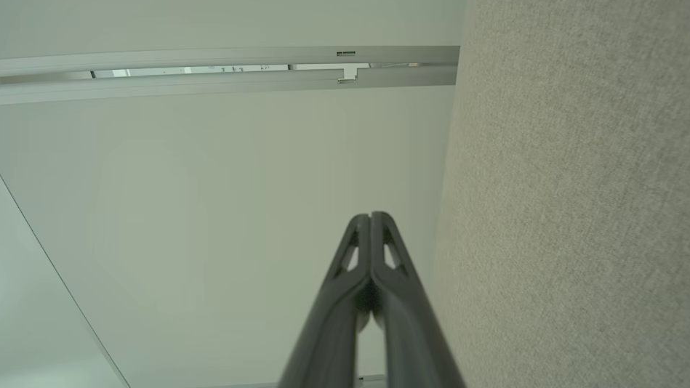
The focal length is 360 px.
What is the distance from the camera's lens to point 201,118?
0.73 metres

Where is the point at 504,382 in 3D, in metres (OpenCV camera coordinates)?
(0.129, 0.153, 0.283)

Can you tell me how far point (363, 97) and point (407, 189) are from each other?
23.7cm

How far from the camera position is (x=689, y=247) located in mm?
128

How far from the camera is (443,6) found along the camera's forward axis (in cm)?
64.1

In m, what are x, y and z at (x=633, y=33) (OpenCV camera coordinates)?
(0.125, -0.070, 0.147)

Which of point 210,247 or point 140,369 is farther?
point 140,369

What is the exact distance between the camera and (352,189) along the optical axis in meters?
0.82

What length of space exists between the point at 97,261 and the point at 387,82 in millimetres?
827

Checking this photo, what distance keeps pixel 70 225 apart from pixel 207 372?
619mm

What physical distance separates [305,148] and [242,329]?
61.0cm

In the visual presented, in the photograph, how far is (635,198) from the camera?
0.15 meters

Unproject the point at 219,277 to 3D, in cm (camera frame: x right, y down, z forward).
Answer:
(-32.7, 22.1, 95.3)

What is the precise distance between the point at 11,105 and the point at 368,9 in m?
0.72

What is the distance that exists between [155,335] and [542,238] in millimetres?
1139

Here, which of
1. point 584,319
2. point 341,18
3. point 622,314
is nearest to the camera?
point 622,314

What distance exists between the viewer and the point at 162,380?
117.1 centimetres

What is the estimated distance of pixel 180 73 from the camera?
0.69m

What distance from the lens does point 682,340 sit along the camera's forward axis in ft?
0.43

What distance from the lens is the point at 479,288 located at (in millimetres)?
328

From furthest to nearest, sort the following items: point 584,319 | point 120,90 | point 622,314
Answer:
point 120,90
point 584,319
point 622,314

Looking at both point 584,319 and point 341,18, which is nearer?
point 584,319
